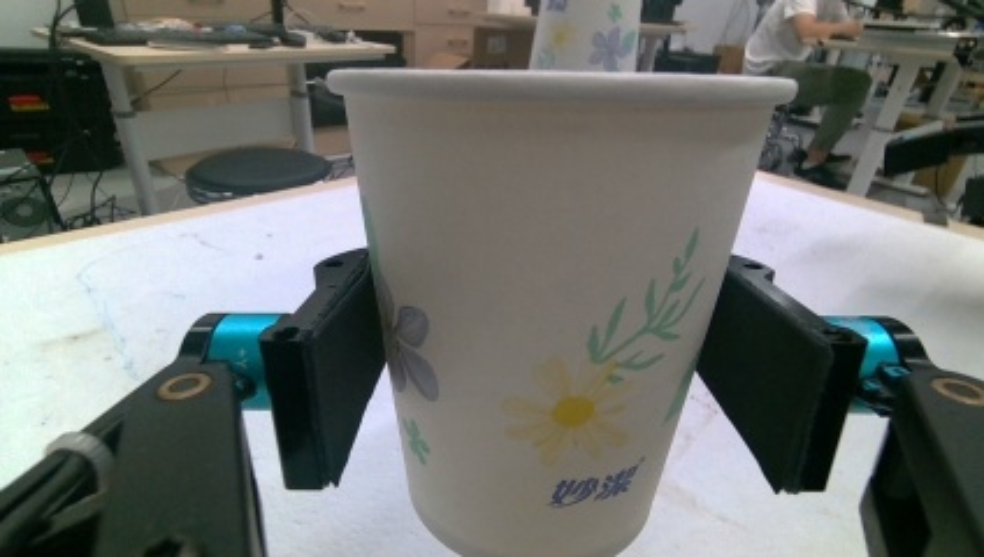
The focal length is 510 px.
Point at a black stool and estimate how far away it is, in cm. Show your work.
Location: (251, 170)
Edges: (185, 183), (322, 158)
Apparent size = √((322 − 185)² + (183 − 158)²) = 139 px
True size ≈ 30.2 cm
Distance = focal length × true size / apparent size = 510 × 30.2 / 139 = 110.8 cm
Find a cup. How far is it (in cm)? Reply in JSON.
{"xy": [555, 182], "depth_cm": 5.9}
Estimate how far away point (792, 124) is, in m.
3.400
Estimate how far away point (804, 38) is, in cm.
244.9
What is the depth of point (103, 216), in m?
1.560
